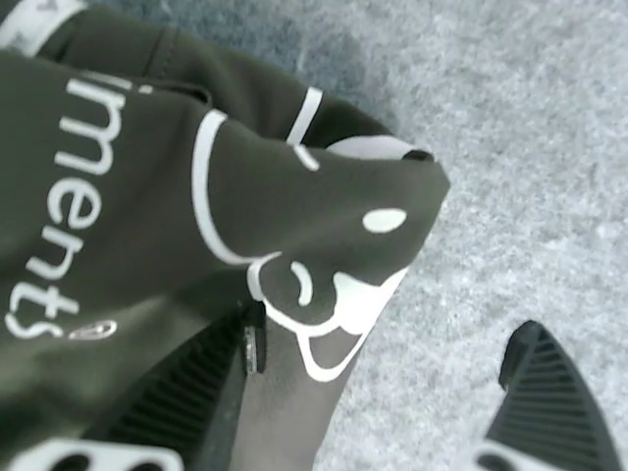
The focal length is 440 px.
### Compared with the point at (467, 205), is the point at (316, 132) closer to the camera? Answer yes or no.
yes

### What's the camera's distance to the point at (190, 390) (cm)?
9.2 centimetres

### Give the depth of the point at (509, 119) relative to the camera. Use cm.
15.3 centimetres

### Can you tell how far the point at (482, 345) is from the camera (cm)?
17.4 centimetres

### What distance is there between the point at (509, 119) and the point at (592, 293) (cm)?
7.5 centimetres

### Along the viewing direction, how far away is the point at (365, 387) (cm)?
17.7 centimetres

